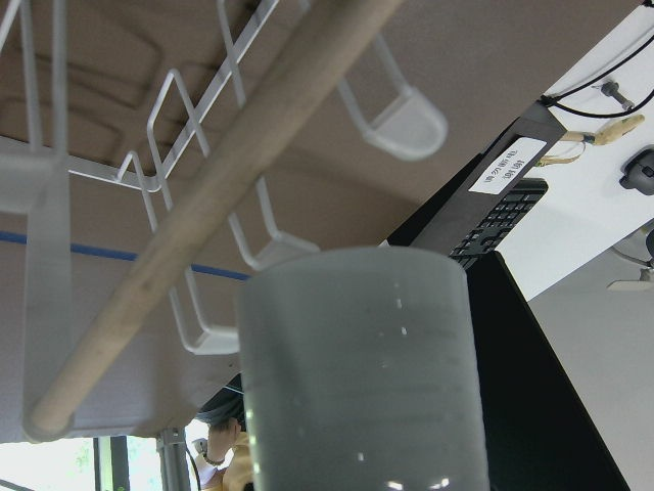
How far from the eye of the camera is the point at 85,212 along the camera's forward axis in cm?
33.6

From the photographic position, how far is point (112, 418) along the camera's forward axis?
63.2cm

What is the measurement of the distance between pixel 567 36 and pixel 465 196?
0.22 m

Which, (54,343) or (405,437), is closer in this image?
(405,437)

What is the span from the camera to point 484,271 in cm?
51.3

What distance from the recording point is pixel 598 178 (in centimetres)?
72.4

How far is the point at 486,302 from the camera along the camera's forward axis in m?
0.51

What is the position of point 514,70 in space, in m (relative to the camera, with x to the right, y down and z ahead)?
(0.139, -0.130, 0.352)

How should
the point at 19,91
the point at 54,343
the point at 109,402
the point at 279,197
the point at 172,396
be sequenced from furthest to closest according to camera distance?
the point at 172,396, the point at 109,402, the point at 279,197, the point at 19,91, the point at 54,343

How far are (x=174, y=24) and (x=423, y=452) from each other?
0.24m

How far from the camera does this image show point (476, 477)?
4.38 inches

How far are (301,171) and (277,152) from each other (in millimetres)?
262

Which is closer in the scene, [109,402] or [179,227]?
[179,227]

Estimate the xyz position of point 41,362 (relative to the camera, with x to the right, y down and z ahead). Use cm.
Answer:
(-12.5, 5.2, 20.6)

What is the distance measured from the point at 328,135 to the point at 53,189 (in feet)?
0.60

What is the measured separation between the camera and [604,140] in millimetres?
624

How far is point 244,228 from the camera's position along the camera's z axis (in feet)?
1.32

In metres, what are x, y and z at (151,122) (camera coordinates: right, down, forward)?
(-0.105, -0.073, 0.282)

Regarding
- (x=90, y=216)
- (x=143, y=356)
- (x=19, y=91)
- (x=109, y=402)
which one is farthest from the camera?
(x=109, y=402)

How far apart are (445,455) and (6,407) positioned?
0.58 meters

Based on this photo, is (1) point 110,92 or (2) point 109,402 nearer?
(1) point 110,92

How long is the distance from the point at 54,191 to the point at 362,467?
24.4 centimetres

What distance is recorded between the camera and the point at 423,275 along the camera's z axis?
4.53 inches
